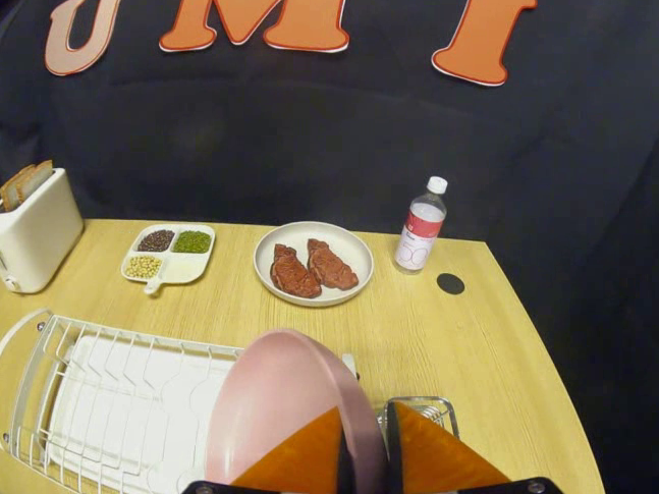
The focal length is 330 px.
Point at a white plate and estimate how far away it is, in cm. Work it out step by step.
Position in the image: (292, 233)
Edges: (254, 263), (374, 263)
Apparent span = 374 − 254 = 120 px
Real span ≈ 19.0 cm
Distance = focal length × real span / apparent span = 330 × 19.0 / 120 = 52.2 cm
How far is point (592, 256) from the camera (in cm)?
78.6
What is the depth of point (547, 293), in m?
0.889
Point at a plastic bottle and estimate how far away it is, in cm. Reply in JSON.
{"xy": [428, 210], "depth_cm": 48.2}
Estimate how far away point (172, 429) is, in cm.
27.7
